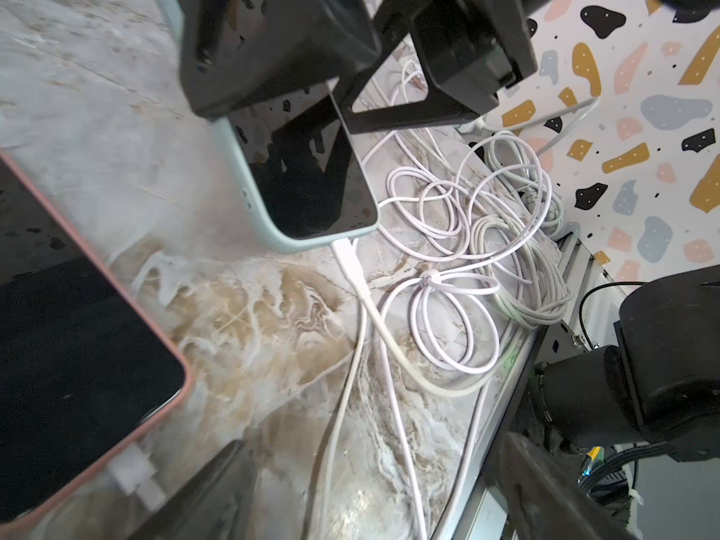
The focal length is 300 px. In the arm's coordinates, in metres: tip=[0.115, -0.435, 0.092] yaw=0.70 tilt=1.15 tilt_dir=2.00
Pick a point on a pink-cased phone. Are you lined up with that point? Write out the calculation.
Pink-cased phone: pixel (28, 520)
Going straight down, the gripper lands at: (299, 471)
Error right in the image: about -0.094 m
Error up in the image: about -0.017 m
Image right, in the arm's axes = (cos(yaw), sin(yaw)) = (cos(0.70), sin(0.70)) = (0.765, 0.644)
Image up, in the arm's axes = (-sin(yaw), cos(yaw)) = (-0.644, 0.765)
Move = error right * image right + error up * image up = -0.094 * (0.765, 0.644) + (-0.017) * (-0.644, 0.765) = (-0.061, -0.074) m
Goal = tip + move = (0.115, -0.435) + (-0.061, -0.074) = (0.054, -0.509) m
Distance to move = sqrt((-0.061)^2 + (-0.074)^2) = 0.096 m
Lined up (within 0.02 m)? 0.096 >= 0.02, so no
